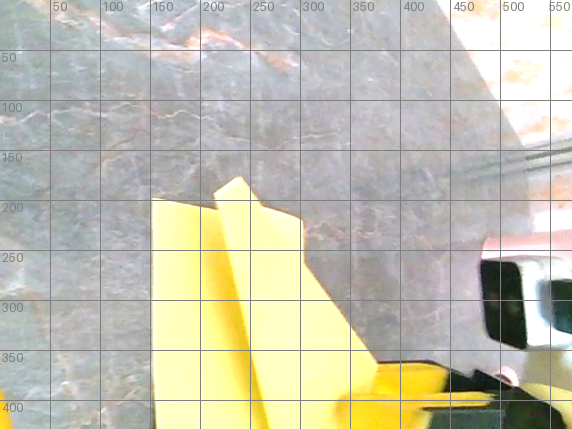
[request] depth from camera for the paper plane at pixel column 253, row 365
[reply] 22.0 cm
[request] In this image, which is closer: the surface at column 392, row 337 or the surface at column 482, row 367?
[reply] The surface at column 392, row 337
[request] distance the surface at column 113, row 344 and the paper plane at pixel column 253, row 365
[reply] 6.8 cm
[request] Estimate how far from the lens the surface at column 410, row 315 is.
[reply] 38.1 cm
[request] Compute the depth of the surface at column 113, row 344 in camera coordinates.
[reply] 17.6 cm
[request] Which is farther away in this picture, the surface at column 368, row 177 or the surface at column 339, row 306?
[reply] The surface at column 368, row 177
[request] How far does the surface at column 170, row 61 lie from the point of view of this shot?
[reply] 22.1 cm
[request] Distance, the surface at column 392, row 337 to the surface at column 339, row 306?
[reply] 7.1 cm
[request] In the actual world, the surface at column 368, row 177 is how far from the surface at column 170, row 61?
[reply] 18.0 cm
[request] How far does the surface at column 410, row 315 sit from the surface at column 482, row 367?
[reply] 16.2 cm
